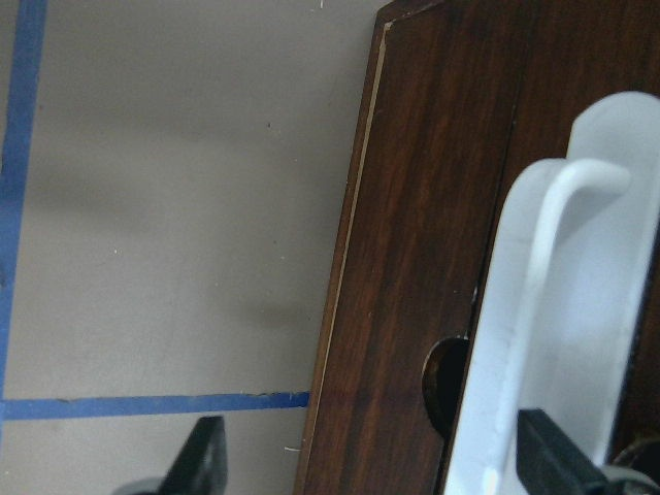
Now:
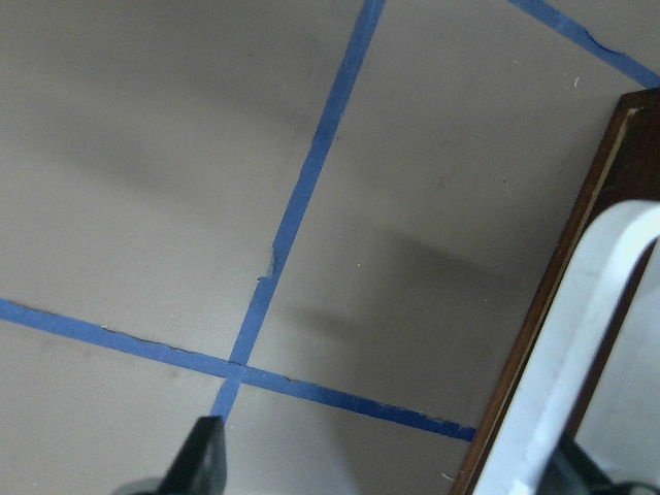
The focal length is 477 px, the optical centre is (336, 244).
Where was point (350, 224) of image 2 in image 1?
[89, 206]
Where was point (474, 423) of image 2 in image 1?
[306, 386]
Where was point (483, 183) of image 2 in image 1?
[244, 130]
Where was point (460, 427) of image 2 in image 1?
[291, 395]
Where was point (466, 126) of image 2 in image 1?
[205, 69]
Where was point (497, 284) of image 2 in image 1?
[291, 237]
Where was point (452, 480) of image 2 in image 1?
[297, 450]
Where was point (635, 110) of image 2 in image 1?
[390, 24]
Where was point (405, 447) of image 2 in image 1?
[235, 432]
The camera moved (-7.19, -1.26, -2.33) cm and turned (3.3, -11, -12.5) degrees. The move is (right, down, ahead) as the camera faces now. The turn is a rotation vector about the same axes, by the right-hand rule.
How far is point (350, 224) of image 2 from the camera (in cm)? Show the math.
In image 1: (89, 206)
Lens distortion: small
Without the rotation = (89, 206) rotated by (-3.3, 11, 12.5) degrees = (206, 196)
Shift in x = 206 - 350 = -144 px
Pixels from centre = 206 - 336 = -130 px
Depth = (focal length * move right - pixels from centre * move ahead) / shift = (477 * (-7.19) - (-130) * (-2.33)) / (-144) = (-3429.63 - 302.9) / (-144) = -3732.53 / (-144) = 25.9 cm
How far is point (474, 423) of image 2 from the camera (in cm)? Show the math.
In image 1: (306, 386)
Lens distortion: small
Without the rotation = (306, 386) rotated by (-3.3, 11, 12.5) degrees = (364, 416)
Shift in x = 364 - 474 = -110 px
Pixels from centre = 364 - 336 = 28 px
Depth = (focal length * move right - pixels from centre * move ahead) / shift = (477 * (-7.19) - 28 * (-2.33)) / (-110) = (-3429.63 - (-65.24)) / (-110) = -3364.39 / (-110) = 30.6 cm
